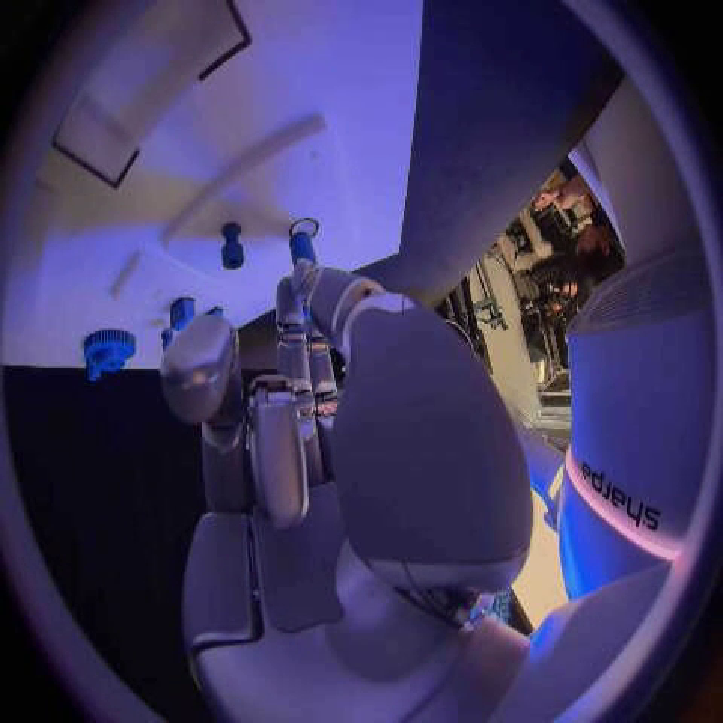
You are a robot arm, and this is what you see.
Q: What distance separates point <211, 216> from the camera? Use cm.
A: 8.7 cm
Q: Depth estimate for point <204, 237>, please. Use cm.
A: 9.6 cm
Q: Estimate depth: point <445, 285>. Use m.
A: 0.438 m
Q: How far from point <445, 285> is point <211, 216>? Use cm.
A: 46.1 cm
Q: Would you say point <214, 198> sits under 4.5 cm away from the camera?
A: no
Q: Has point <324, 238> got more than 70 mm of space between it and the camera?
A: yes
